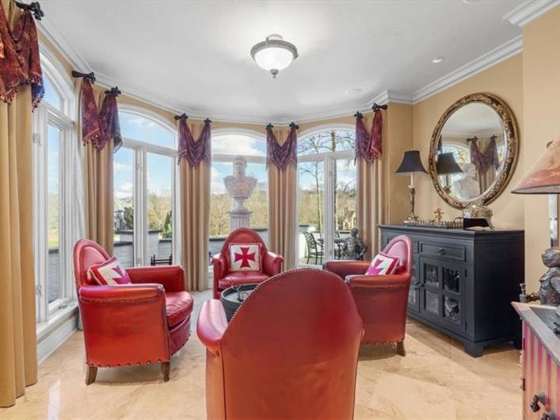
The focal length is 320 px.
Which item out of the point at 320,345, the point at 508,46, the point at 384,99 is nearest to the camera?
the point at 320,345

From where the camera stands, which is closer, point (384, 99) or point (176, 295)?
point (176, 295)

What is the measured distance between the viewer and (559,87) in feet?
6.88

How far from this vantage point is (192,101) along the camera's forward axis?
14.1 feet

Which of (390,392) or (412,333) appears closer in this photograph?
(390,392)

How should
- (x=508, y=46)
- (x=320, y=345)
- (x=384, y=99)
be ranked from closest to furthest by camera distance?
(x=320, y=345), (x=508, y=46), (x=384, y=99)

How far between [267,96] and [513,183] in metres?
2.89

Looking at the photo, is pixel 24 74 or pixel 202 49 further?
pixel 202 49

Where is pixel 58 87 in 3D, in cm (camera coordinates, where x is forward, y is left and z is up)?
(300, 209, 115)

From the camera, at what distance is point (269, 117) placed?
4975mm

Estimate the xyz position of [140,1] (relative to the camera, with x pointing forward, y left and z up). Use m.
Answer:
(2.27, 1.00, 1.49)

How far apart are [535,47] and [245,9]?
84.0 inches

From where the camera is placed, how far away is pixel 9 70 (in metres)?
1.87

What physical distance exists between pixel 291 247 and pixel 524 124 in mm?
3314

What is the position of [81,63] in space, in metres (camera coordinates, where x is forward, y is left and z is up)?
(3.14, 1.96, 1.44)

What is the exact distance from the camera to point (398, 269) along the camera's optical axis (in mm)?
2637

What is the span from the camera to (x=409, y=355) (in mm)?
2563

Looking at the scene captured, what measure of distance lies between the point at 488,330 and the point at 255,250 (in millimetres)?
2418

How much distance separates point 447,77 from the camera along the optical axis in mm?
3450

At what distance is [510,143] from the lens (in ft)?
9.25

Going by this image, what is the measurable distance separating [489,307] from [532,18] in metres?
2.21

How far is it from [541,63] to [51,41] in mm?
3811

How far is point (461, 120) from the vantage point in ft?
10.9
